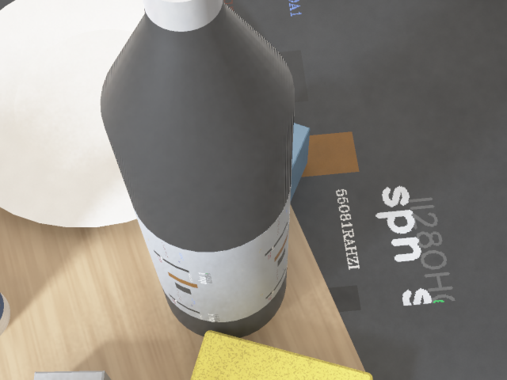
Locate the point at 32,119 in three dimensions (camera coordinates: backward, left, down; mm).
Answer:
(-615, 177, -56)

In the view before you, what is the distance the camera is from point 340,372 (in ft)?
1.593

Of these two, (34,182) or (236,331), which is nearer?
(236,331)

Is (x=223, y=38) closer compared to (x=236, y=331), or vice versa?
(x=223, y=38)

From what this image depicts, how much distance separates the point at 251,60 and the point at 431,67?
1.178ft

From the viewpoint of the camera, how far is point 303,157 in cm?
56.9

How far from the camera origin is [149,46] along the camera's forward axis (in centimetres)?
29.8

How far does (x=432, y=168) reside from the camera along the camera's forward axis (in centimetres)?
59.2

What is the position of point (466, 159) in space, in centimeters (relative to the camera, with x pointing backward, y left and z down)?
(-59.5, -16.5, -2.4)

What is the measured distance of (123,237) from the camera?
569mm

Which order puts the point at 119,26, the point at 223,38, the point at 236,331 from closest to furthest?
the point at 223,38, the point at 236,331, the point at 119,26

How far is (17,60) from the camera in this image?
638 millimetres

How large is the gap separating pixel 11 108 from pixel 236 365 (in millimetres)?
287

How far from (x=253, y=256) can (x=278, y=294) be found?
105 millimetres

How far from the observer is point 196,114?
308mm

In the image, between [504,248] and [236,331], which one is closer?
[236,331]

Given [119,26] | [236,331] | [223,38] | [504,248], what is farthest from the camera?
[119,26]

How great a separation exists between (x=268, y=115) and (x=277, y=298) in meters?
0.219

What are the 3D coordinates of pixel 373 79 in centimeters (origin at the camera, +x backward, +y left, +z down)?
(-63.2, -9.9, -9.1)

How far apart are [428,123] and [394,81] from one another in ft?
0.157

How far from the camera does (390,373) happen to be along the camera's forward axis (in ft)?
1.702

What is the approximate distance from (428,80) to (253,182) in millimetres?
332

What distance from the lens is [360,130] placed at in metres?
0.609
